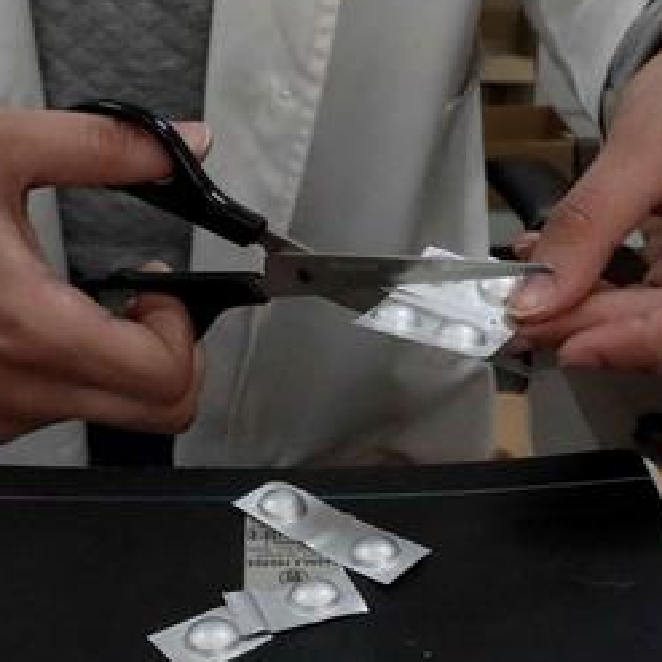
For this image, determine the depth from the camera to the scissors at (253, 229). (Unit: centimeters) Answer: 38
